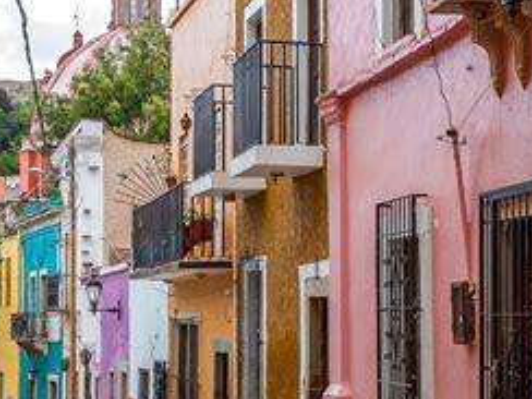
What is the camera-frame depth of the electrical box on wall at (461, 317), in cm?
905.5
